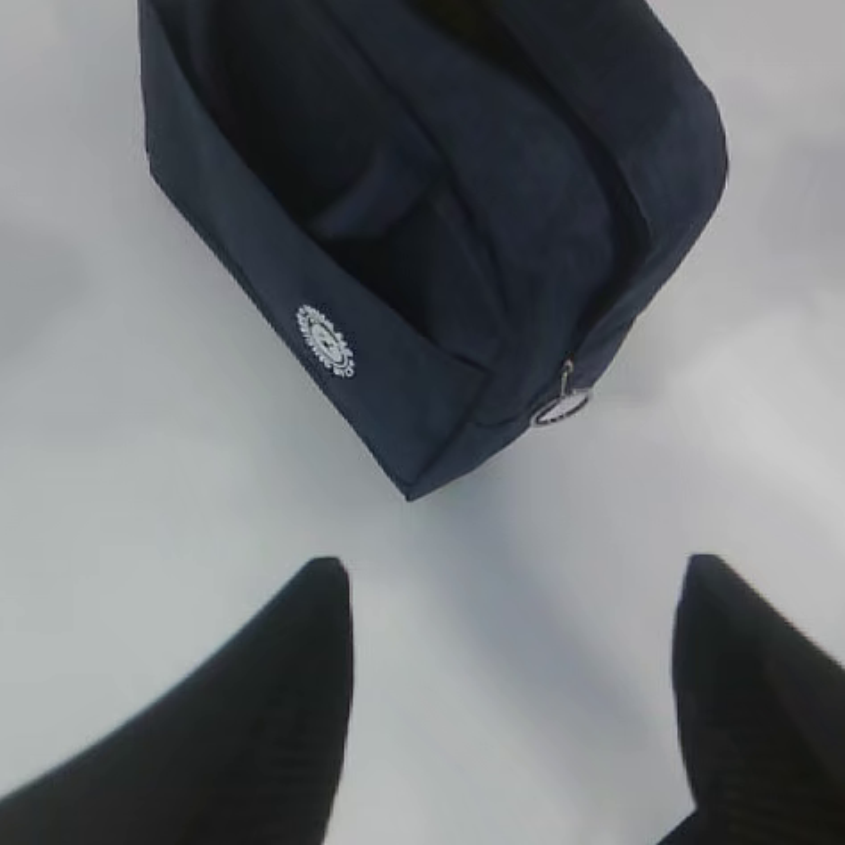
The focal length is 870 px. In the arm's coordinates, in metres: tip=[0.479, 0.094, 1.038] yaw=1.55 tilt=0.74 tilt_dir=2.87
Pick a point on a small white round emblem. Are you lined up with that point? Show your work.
Small white round emblem: at (325, 339)
Where the gripper would land if lowered vertically: (360, 676)
Offset right in the image ≈ -0.028 m
Offset up in the image ≈ 0.114 m
Image right, in the arm's axes = (cos(yaw), sin(yaw)) = (cos(1.55), sin(1.55)) = (0.021, 1.000)
Image up, in the arm's axes = (-sin(yaw), cos(yaw)) = (-1.000, 0.021)
Move = offset right × image right + offset up × image up = -0.028 × (0.021, 1.000) + 0.114 × (-1.000, 0.021) = (-0.115, -0.026) m
New position = tip + move = (0.479, 0.094) + (-0.115, -0.026) = (0.364, 0.068) m
Distance to move = √((-0.115)² + (-0.026)²) = 0.118 m
Lined up (within 0.02 m)? 0.118 ≥ 0.02, so no
